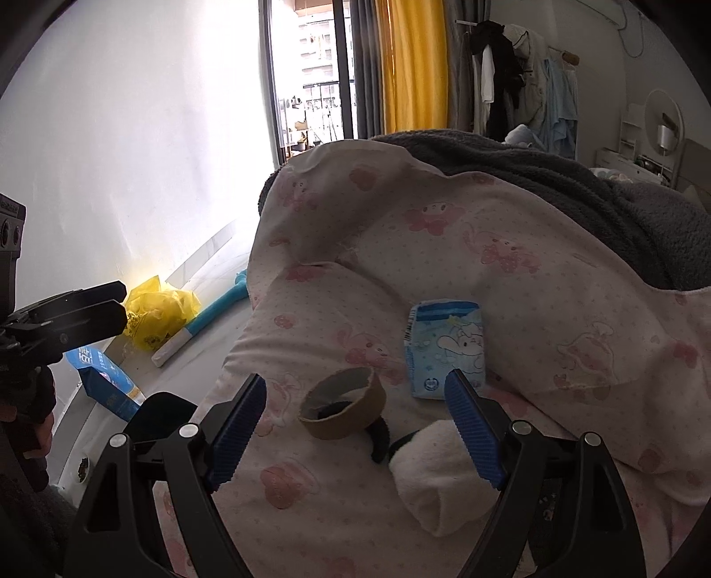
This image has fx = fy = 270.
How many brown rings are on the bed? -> There is one brown ring on the bed.
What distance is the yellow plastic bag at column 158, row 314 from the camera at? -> 79.2cm
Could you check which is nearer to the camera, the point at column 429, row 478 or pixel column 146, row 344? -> The point at column 429, row 478
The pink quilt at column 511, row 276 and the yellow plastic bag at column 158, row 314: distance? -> 102.4cm
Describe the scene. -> A bed with a pink patterned cover holds a cardboard-coloured ring, a light blue packet and a fluffy white item, with black gripper fingers in front. A dark grey blanket lies behind them. Further back are a window, curtains and hanging clothes.
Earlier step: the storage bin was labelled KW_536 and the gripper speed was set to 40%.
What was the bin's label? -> The bin was labelled KW_536.
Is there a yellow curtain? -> Yes, there is.
